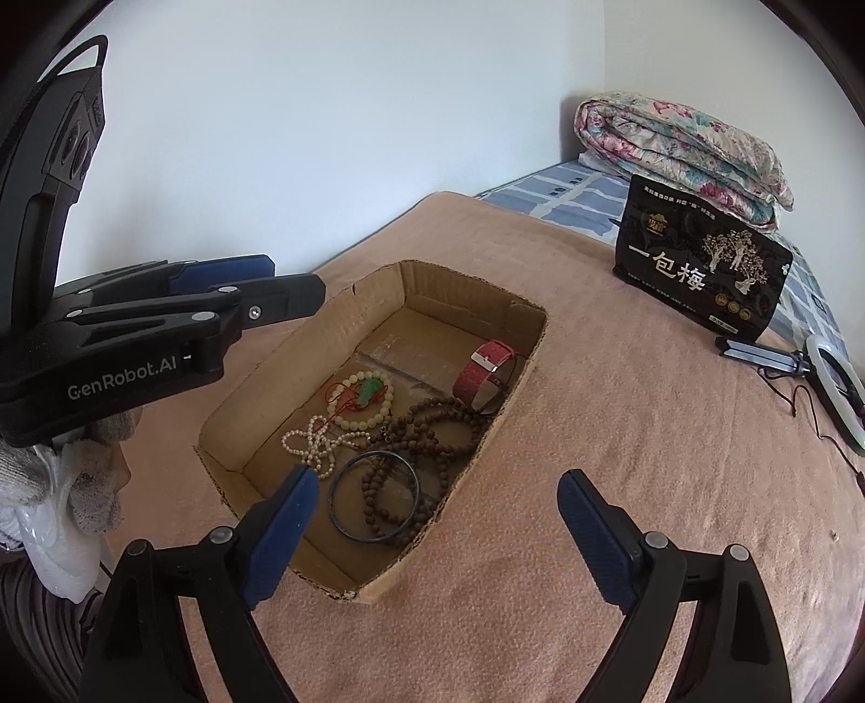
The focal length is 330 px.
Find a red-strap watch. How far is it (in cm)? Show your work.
Position in the image: (487, 364)
Edges: (468, 407), (506, 344)
Size in the image = sqrt((506 - 468)^2 + (407 - 344)^2) = 74 px
Actual size ≈ 5.2 cm
Distance from the camera = focal length * actual size / size in the image = 330 * 5.2 / 74 = 23.2 cm
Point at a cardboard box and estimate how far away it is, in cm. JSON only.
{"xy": [416, 320], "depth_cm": 34.2}
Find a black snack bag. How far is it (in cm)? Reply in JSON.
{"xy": [686, 252], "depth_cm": 30.0}
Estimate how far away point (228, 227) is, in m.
0.317
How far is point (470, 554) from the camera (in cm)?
20.1
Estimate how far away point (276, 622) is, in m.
0.169
